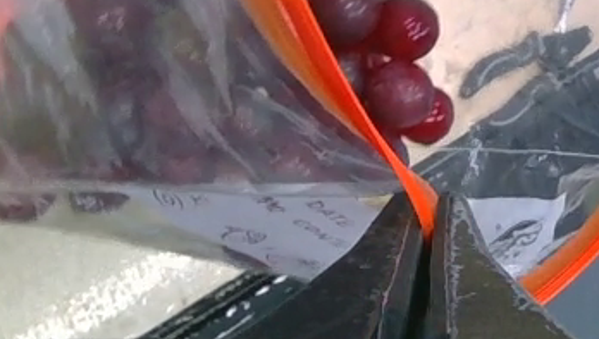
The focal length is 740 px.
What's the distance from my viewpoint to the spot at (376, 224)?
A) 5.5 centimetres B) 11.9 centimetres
B

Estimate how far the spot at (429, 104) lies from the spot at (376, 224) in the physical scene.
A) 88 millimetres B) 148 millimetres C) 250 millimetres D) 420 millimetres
A

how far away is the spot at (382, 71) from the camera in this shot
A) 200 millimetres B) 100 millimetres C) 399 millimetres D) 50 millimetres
A

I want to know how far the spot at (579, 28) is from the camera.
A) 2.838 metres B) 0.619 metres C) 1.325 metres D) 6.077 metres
B

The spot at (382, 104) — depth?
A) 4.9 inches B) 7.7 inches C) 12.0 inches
B

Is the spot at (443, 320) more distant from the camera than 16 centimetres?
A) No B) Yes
A

